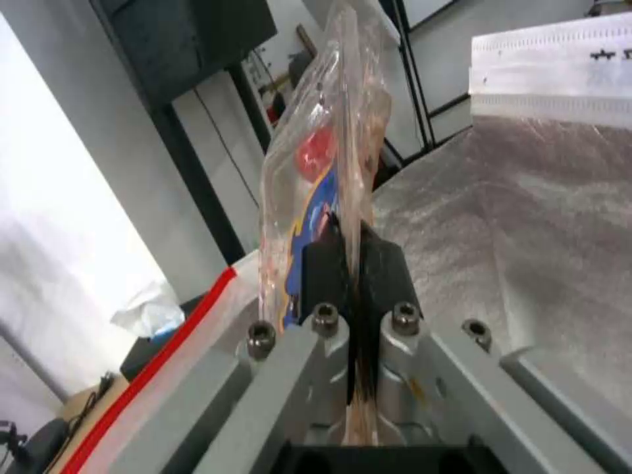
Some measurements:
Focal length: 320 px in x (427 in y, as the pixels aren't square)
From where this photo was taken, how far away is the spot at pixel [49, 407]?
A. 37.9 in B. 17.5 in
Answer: A
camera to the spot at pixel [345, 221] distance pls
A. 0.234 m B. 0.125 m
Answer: B
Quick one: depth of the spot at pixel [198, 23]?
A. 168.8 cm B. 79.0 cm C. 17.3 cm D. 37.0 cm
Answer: B
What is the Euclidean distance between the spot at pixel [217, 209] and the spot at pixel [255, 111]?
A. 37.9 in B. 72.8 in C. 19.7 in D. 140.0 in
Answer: C
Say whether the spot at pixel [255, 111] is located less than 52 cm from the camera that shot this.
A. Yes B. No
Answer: B
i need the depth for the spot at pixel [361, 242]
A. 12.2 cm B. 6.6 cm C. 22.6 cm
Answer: A
